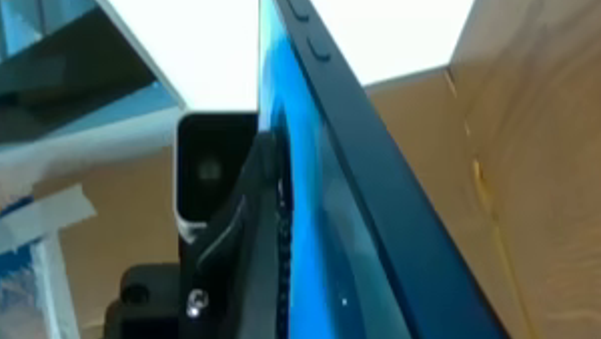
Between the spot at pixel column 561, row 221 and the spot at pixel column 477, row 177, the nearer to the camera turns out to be the spot at pixel column 561, row 221.
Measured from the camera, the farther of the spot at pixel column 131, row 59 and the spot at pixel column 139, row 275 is the spot at pixel column 131, row 59.
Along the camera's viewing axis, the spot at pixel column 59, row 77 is 0.761 m out.
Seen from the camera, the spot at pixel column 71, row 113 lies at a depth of 0.862 m.
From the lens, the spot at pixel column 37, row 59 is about 0.716 m away.
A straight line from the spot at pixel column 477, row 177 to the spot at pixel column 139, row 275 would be 0.741 m long.
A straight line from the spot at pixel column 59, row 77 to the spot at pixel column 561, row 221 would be 0.573 m long.
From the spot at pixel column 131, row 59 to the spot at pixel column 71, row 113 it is 0.165 m.
